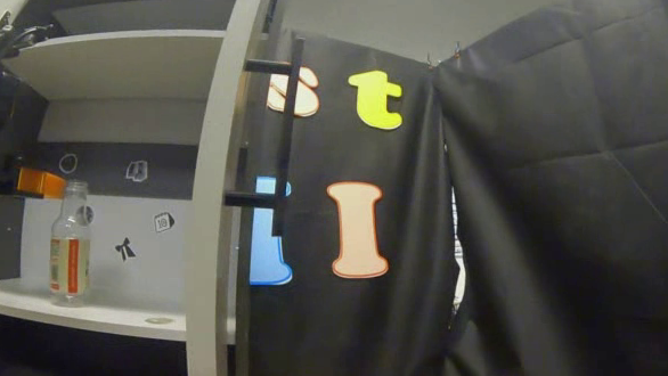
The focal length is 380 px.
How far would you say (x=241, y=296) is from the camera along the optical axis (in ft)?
1.247

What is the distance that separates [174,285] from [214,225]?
0.534m

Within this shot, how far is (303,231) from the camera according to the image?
914mm

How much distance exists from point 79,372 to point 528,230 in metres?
1.107

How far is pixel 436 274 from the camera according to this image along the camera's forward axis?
3.294 ft

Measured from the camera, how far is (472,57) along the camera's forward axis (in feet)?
3.651

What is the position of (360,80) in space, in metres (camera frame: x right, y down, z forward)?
(0.087, -0.414, 1.176)

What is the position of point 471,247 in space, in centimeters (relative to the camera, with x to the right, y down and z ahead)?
(39.9, 18.8, 98.5)

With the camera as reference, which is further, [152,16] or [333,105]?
[333,105]

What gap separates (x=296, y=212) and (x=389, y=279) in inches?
13.20

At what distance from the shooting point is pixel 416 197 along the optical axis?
3.549 feet

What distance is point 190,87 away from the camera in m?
0.612

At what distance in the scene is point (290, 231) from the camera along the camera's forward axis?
900 millimetres

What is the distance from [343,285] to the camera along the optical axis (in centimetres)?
91.0

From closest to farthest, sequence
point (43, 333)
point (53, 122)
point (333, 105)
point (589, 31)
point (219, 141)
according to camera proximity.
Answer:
1. point (219, 141)
2. point (43, 333)
3. point (53, 122)
4. point (589, 31)
5. point (333, 105)

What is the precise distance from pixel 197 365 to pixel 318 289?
751 millimetres

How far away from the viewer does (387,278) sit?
3.183 feet

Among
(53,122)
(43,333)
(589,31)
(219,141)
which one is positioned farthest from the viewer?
(589,31)

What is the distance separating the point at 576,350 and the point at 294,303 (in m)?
0.691

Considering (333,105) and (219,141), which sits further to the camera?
(333,105)

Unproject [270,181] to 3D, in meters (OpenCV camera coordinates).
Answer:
(-0.153, -0.019, 0.870)

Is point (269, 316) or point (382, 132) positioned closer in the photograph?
point (269, 316)

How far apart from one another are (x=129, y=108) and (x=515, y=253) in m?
0.968
